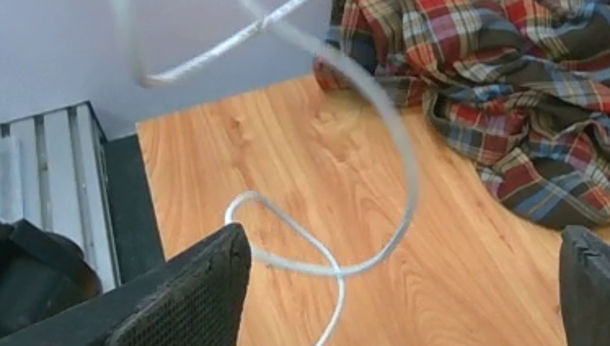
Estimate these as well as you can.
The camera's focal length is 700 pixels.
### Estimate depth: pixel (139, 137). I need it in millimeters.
684 mm

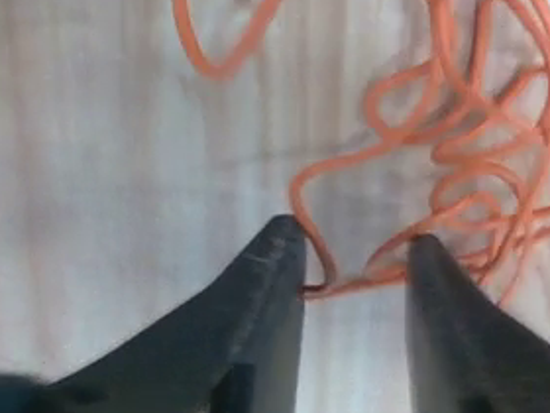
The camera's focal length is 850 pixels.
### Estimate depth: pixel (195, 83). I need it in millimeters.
146 mm

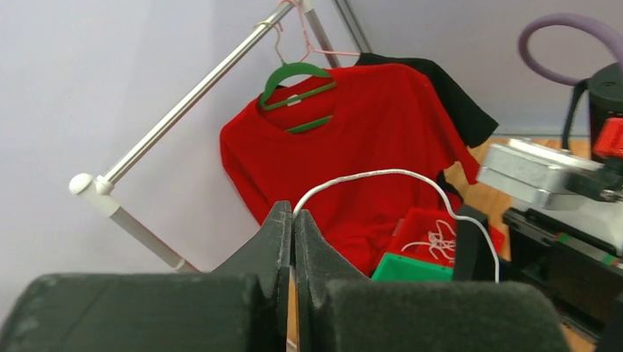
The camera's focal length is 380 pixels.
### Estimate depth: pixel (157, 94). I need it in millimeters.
704 mm

